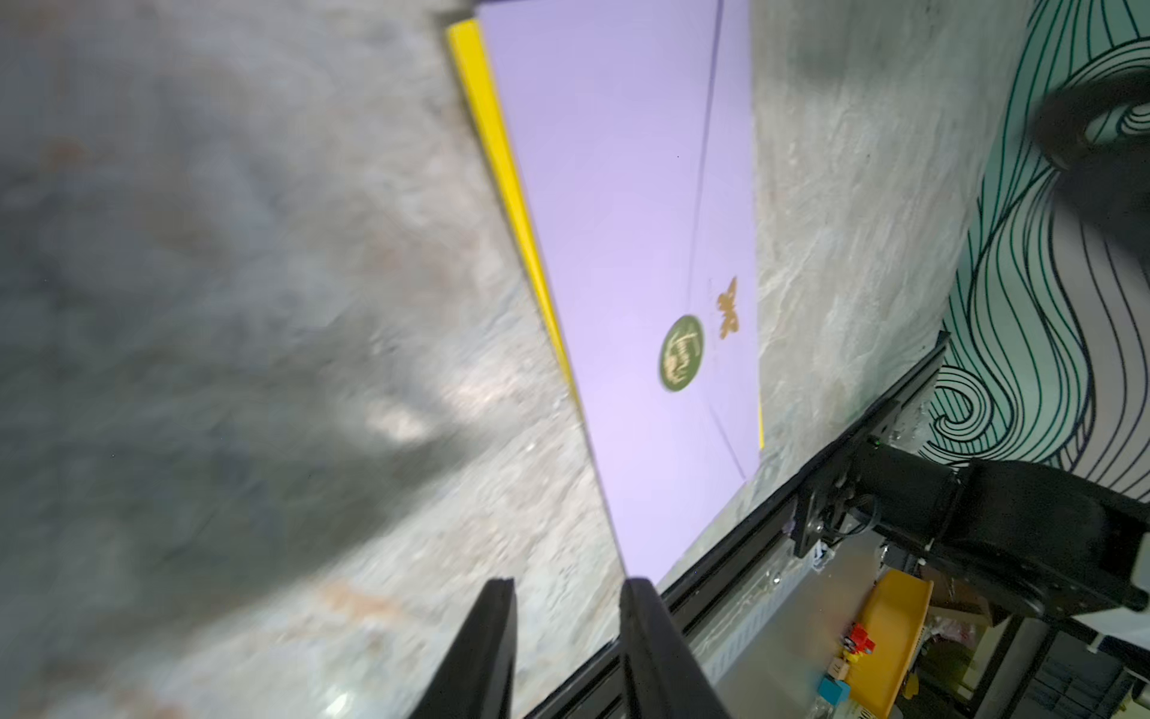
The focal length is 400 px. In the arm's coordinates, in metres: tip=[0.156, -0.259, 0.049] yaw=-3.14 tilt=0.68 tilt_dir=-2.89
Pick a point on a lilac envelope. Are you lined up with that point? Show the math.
Lilac envelope: pixel (620, 81)
Spot straight below the gripper: (482, 501)
Gap right in the picture ≈ 0.051 m
Gap up in the picture ≈ 0.116 m
Picture right, in the arm's axes = (cos(yaw), sin(yaw)) = (cos(-3.14), sin(-3.14)) = (-1.000, -0.002)
Picture up, in the arm's axes = (-sin(yaw), cos(yaw)) = (0.002, -1.000)
Move = gap right × picture right + gap up × picture up = 0.051 × (-1.000, -0.002) + 0.116 × (0.002, -1.000) = (-0.051, -0.116) m
New position = tip + move = (0.156, -0.259) + (-0.051, -0.116) = (0.105, -0.375) m
Length of the move = √((-0.051)² + (-0.116)²) = 0.127 m
Lined up (within 0.02 m)? 0.127 ≥ 0.02, so no
